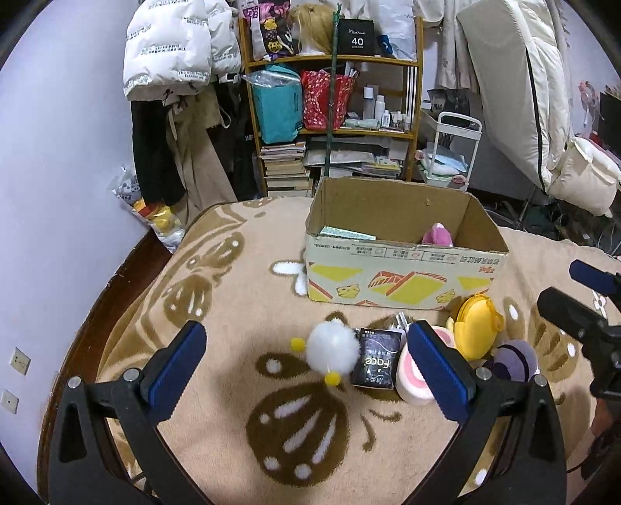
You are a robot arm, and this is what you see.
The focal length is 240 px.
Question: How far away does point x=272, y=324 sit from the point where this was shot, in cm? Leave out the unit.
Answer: 29.0

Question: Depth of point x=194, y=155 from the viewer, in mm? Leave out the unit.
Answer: 870

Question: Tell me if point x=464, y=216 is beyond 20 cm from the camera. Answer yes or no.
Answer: yes

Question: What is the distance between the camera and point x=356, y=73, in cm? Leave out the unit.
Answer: 74.5

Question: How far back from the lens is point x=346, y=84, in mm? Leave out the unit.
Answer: 751

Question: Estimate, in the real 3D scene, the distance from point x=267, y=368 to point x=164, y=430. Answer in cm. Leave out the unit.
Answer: 15.8

